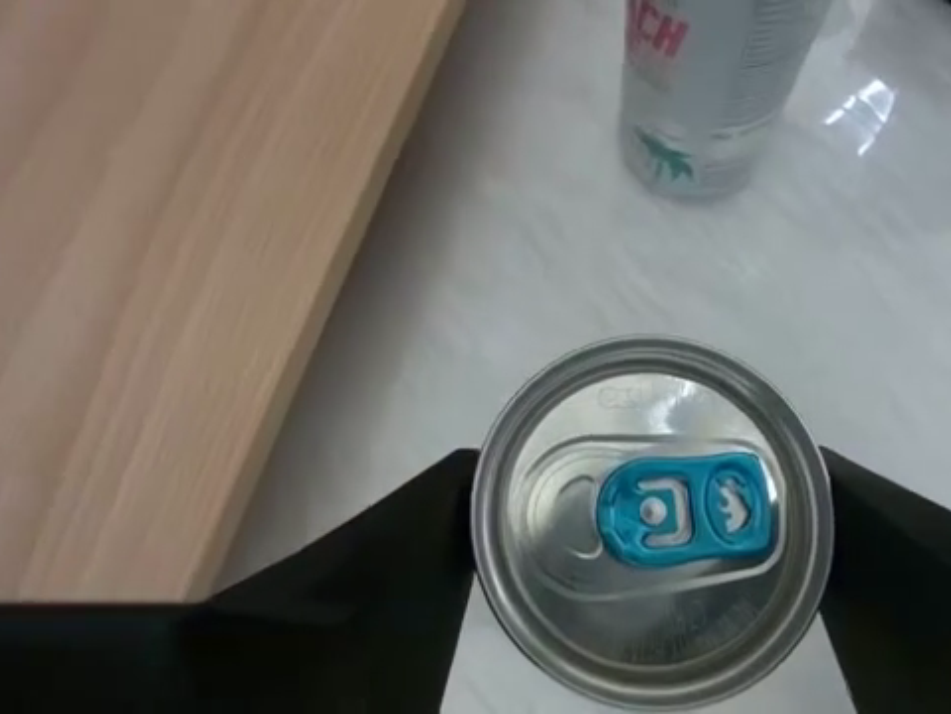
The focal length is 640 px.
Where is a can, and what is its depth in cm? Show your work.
Location: (654, 512)
Edges: (472, 523), (831, 523)
Apparent size = 831 - 472 = 359 px
True size ~ 4.8 cm
Depth = focal length * true size / apparent size = 640 * 4.8 / 359 = 8.6 cm
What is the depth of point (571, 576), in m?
0.09
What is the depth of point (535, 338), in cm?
24.3
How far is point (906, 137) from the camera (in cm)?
25.5
